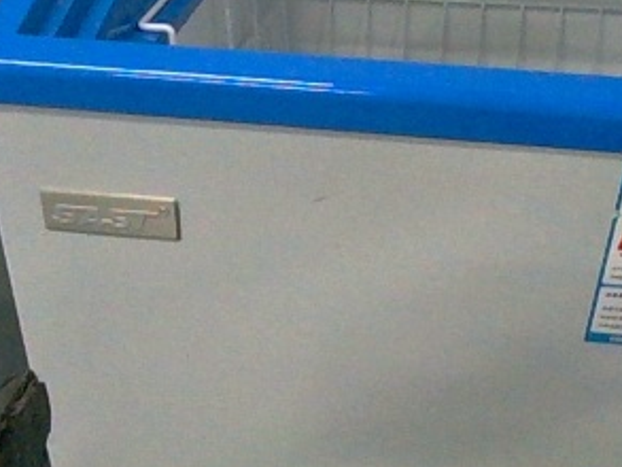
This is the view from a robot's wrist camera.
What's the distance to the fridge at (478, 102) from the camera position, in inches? About 14.3 inches
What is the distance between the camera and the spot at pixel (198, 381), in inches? About 18.6 inches
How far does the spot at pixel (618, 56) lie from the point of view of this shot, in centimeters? About 86.6 centimeters
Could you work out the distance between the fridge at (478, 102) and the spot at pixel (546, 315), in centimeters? About 11.8 centimeters
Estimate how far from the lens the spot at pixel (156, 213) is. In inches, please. About 16.5 inches
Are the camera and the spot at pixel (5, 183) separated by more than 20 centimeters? Yes
